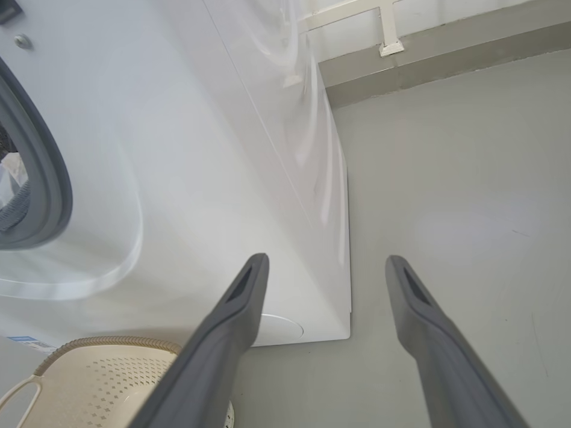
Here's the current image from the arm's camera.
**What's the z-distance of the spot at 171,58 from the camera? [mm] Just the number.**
160

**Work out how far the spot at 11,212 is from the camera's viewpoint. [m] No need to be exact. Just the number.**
0.31

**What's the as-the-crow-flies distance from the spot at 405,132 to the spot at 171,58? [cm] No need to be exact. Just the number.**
65

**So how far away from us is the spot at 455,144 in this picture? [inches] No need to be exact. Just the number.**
24

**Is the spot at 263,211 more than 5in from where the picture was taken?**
Yes.

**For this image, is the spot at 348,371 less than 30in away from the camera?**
Yes.

